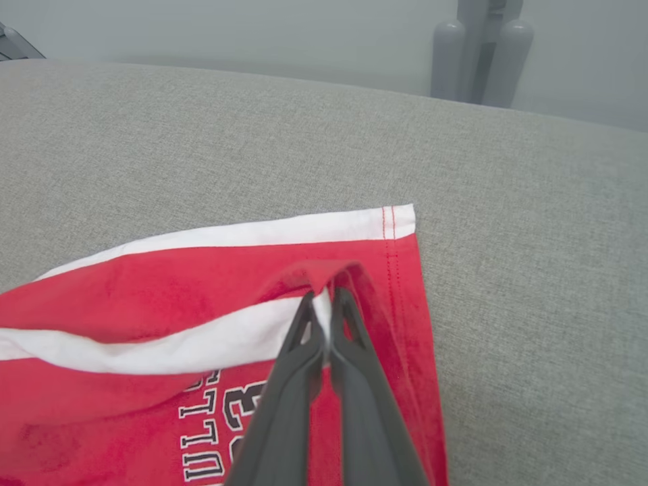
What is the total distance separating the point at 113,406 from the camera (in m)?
0.151

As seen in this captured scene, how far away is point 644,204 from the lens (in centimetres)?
17.9

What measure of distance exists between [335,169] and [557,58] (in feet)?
1.183

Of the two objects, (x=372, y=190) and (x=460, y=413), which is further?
(x=372, y=190)

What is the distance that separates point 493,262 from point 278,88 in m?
0.227

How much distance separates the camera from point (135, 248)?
20.2 cm

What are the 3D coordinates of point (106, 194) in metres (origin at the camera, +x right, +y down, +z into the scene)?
(-0.174, -0.039, 0.266)

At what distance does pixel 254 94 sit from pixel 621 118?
45.4cm

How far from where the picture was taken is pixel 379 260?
0.585ft

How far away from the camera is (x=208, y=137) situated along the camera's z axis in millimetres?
275

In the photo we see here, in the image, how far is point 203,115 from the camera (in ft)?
0.965

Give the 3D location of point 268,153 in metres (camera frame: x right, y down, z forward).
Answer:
(-0.041, -0.066, 0.251)

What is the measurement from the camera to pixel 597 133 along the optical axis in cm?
20.9

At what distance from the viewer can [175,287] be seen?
181 mm

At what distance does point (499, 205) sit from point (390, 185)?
0.065 metres

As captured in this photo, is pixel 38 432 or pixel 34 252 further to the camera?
pixel 34 252

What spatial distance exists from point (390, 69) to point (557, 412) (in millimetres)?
493

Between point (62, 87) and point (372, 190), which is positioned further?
point (62, 87)

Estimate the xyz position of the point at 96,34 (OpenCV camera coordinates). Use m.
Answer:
(-0.473, -0.434, 0.706)

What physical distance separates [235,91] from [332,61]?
289 millimetres

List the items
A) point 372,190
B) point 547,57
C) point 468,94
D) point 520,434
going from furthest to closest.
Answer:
1. point 468,94
2. point 547,57
3. point 372,190
4. point 520,434

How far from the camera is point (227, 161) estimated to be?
25.5 cm

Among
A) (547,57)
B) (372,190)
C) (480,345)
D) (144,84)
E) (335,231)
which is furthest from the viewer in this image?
(547,57)
